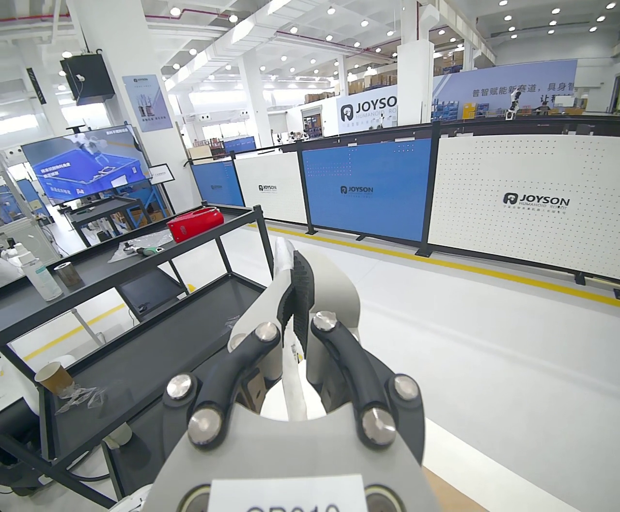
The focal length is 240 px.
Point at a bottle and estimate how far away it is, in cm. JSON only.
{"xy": [35, 271], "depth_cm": 43.3}
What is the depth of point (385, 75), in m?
5.292
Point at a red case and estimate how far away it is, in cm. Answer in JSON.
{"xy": [190, 224], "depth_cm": 63.8}
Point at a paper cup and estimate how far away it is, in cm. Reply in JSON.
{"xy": [52, 376], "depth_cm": 64.3}
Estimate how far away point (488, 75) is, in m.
3.514
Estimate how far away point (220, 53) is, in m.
4.436
